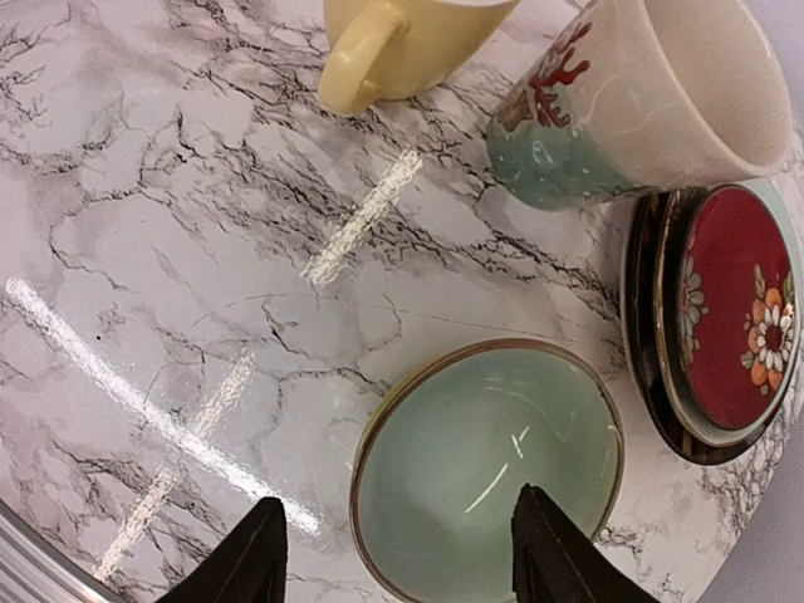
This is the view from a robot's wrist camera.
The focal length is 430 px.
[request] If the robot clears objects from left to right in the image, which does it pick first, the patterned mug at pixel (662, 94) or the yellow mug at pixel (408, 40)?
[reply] the yellow mug
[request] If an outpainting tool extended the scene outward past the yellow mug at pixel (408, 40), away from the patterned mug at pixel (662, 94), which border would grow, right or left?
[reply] left
